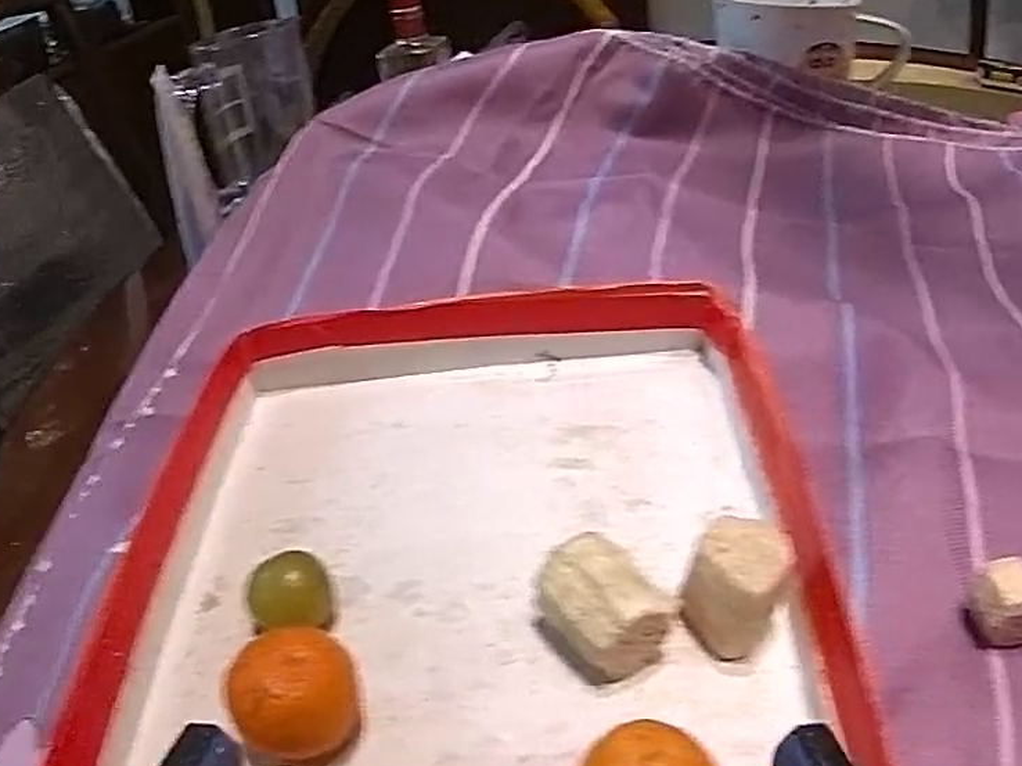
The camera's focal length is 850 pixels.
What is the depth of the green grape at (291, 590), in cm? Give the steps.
Physical size ≈ 2.6 cm
Edge pixels: (246, 593), (332, 589)
Size in the image = √((332 − 246)² + (593 − 589)²) = 86 px
Distance = focal length × physical size / size in the image = 850 × 2.6 / 86 = 25.7 cm
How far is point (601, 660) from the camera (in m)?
0.218
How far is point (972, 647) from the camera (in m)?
0.216
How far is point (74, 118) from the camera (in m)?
0.688
